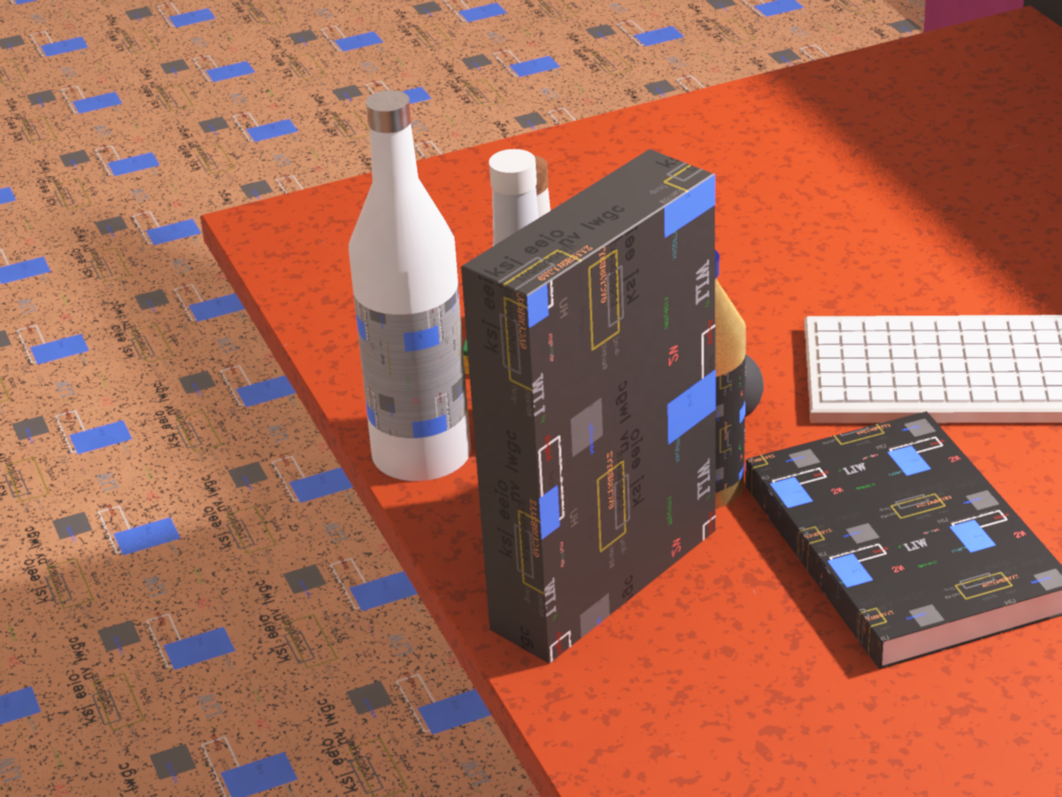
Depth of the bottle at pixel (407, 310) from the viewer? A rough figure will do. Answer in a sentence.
I'd say 5 feet.
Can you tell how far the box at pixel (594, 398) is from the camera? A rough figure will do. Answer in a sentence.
The depth is 5 feet.
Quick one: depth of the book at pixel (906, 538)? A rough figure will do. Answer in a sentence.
The camera is 5 feet from the book at pixel (906, 538).
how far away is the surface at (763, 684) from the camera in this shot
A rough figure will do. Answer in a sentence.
It's 5 feet away.
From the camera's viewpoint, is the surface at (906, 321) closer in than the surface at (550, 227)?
Nope.
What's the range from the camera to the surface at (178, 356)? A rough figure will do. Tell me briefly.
Estimated at 10 feet.
